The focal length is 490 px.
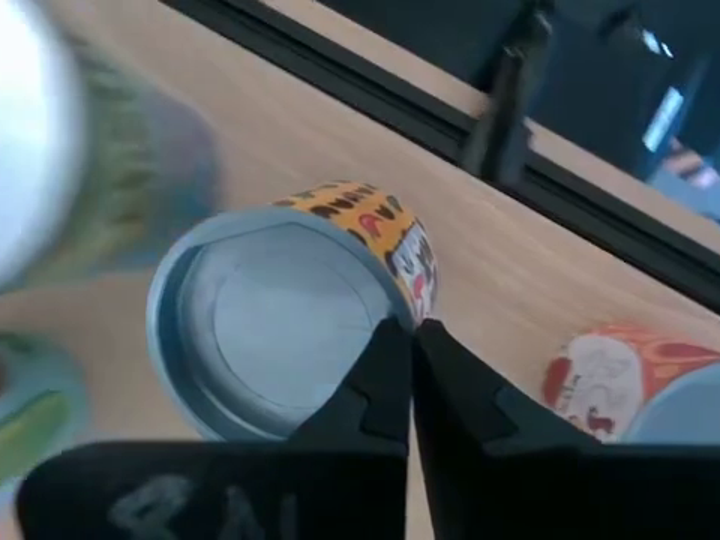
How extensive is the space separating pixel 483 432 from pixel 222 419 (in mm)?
79

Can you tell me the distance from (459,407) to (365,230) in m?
0.056

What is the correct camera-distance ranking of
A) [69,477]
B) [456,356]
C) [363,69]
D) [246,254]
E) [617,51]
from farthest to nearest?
[617,51], [363,69], [246,254], [456,356], [69,477]

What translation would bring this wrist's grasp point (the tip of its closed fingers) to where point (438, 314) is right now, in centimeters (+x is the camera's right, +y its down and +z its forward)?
(1.9, -0.1, 7.7)

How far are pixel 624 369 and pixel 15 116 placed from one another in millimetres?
169

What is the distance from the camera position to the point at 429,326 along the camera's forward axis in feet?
0.343

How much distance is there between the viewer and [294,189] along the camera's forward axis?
18.3 centimetres

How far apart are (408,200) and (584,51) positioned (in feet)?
1.653

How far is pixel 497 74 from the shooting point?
7.78 inches

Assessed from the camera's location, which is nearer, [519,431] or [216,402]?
[519,431]

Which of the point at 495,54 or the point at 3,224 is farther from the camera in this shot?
the point at 495,54

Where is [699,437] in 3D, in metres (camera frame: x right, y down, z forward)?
(0.093, 0.046, 0.132)

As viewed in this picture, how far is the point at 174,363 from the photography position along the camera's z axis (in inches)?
4.71

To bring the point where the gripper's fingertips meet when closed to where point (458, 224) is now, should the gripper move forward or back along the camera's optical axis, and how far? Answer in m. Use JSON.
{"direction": "forward", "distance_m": 0.075}

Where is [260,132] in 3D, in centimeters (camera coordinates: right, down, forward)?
(-3.7, -5.1, 18.2)

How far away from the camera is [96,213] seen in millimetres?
99

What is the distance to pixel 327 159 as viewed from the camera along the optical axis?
0.599 ft

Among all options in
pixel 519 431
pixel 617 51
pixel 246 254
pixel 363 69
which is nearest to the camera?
pixel 519 431

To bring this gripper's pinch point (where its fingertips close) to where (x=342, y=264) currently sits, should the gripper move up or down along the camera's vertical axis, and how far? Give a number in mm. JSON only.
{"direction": "up", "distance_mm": 19}

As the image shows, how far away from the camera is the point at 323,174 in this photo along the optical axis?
18.3 cm

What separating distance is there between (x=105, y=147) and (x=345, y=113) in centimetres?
10.3

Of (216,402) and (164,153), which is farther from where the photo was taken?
(164,153)

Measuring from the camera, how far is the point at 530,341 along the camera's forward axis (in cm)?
18.7

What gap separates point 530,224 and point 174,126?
13.9cm

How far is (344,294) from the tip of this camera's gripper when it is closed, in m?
0.021

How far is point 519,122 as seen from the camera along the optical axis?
19.5cm

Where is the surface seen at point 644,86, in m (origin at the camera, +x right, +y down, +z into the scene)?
(0.335, -0.216, 0.566)
